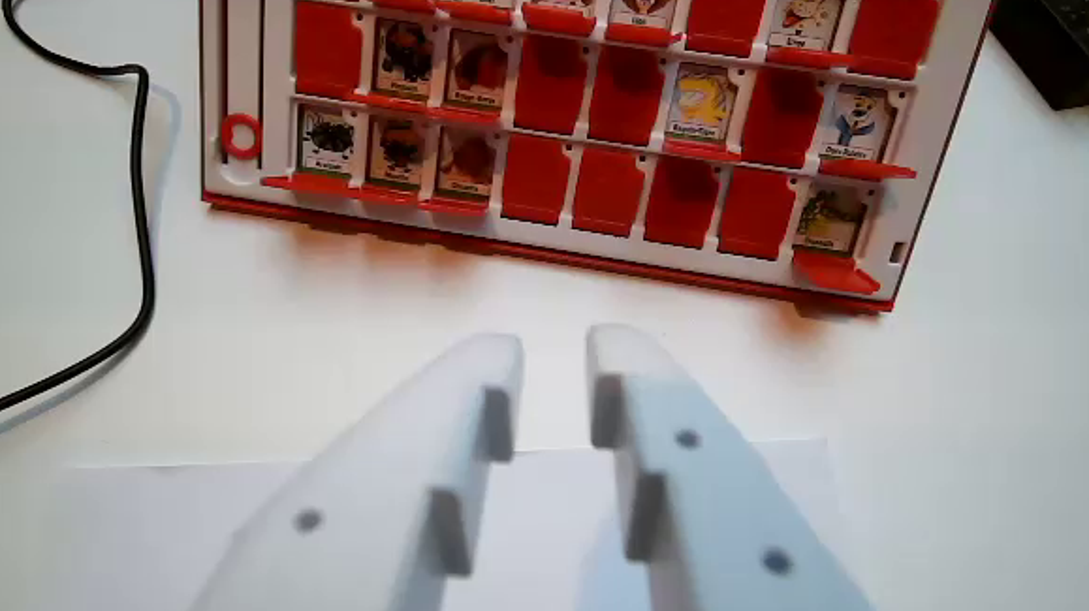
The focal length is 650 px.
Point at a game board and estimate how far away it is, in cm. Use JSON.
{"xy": [245, 40], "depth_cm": 27.1}
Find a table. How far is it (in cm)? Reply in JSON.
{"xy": [57, 228], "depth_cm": 29.3}
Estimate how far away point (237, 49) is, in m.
0.273
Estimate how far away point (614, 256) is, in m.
0.285
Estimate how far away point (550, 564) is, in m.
0.230
